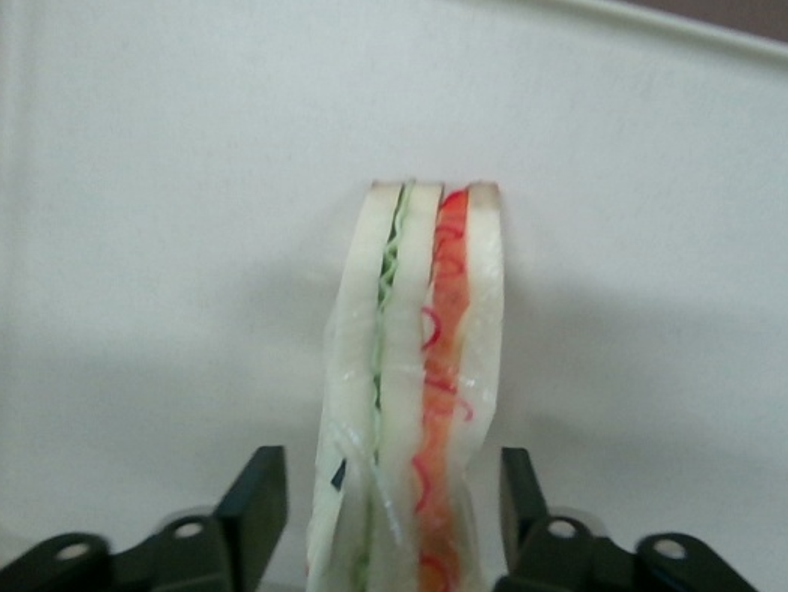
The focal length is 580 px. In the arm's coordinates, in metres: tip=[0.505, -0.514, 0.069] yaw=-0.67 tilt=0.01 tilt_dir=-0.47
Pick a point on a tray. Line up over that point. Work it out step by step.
Tray: pixel (189, 92)
Where the gripper would land: (396, 470)
Error right in the picture: about -0.074 m
Error up in the picture: about 0.112 m
Picture right, in the arm's axes = (cos(yaw), sin(yaw)) = (cos(-0.67), sin(-0.67)) = (0.784, -0.621)
Picture up, in the arm's axes = (-sin(yaw), cos(yaw)) = (0.621, 0.784)
Move = error right * picture right + error up * picture up = -0.074 * (0.784, -0.621) + 0.112 * (0.621, 0.784) = (0.012, 0.134) m
New position = tip + move = (0.505, -0.514) + (0.012, 0.134) = (0.517, -0.380) m
Length of the move = sqrt(0.012^2 + 0.134^2) = 0.135 m
Lined up before the move (within 0.02 m)? 0.135 >= 0.02, so no
